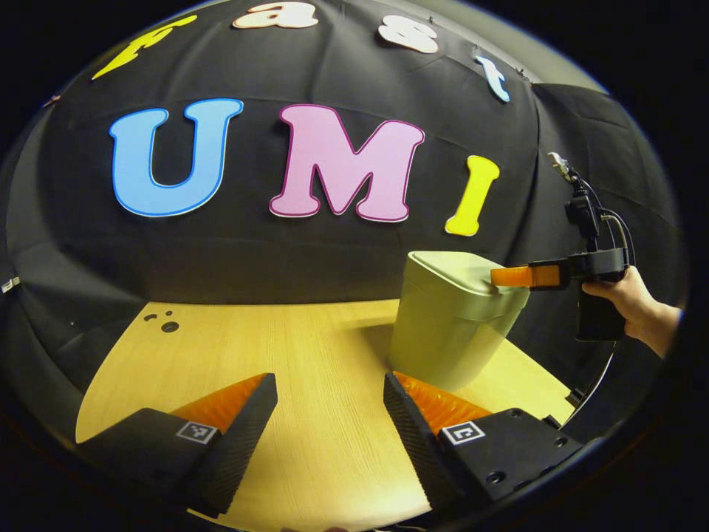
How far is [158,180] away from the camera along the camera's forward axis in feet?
1.06

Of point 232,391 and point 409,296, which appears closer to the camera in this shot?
point 232,391

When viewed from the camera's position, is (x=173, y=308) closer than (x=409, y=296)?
No

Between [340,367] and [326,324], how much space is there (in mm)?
175

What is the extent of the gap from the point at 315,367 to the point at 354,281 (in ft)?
0.98

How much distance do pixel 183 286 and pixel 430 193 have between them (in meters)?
0.71

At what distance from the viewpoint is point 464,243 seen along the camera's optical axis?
0.67m

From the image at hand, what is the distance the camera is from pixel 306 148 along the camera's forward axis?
0.42 metres

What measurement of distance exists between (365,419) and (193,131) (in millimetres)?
687

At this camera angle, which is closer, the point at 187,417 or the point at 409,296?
the point at 187,417

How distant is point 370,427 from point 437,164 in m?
0.65

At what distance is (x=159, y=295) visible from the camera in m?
0.51

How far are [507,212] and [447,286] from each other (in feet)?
1.94

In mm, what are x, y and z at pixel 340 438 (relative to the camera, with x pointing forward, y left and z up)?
(284, 13, -313)

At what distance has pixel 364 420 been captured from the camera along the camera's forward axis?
12.91 inches

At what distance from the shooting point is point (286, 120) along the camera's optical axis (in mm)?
374

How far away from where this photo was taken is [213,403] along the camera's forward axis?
85 millimetres

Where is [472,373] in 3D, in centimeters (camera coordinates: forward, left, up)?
(39.6, -24.9, -24.4)

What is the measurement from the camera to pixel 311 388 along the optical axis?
0.39 metres

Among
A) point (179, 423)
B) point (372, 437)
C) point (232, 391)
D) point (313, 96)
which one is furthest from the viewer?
point (313, 96)

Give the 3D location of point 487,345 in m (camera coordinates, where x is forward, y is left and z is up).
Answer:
(0.355, -0.242, -0.157)

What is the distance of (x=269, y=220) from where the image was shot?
0.48 meters

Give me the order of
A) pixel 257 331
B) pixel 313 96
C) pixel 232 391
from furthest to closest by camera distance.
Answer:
1. pixel 257 331
2. pixel 313 96
3. pixel 232 391
